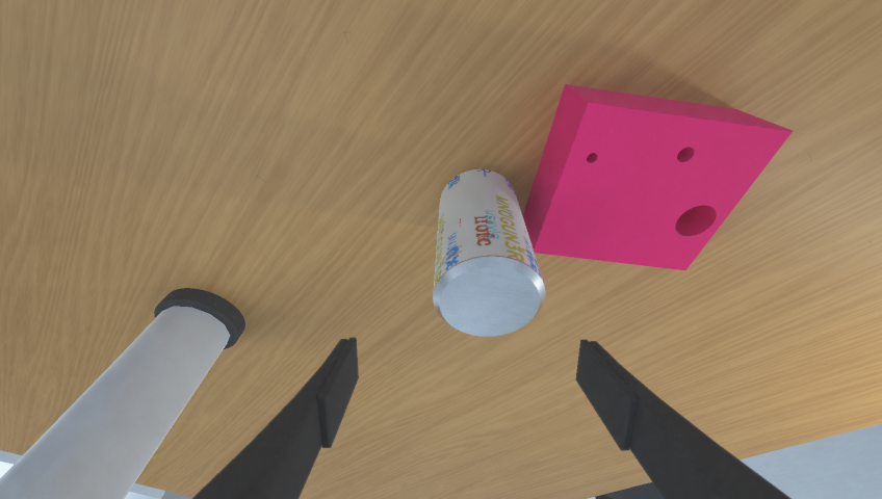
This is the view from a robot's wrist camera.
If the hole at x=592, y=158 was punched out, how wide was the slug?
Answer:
0.007 m
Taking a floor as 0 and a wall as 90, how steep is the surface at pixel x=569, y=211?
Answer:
0°
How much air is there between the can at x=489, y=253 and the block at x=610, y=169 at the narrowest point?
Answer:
0.010 m
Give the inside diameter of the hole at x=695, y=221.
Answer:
0.026 m
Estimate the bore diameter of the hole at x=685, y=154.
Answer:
0.010 m
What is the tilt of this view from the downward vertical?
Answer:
37°
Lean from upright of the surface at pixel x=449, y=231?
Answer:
0°
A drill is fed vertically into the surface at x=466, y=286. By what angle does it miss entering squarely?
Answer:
0°
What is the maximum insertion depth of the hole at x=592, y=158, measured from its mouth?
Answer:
0.008 m
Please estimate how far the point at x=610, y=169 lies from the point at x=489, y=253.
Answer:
0.106 m
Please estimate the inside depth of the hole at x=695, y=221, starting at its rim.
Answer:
0.023 m
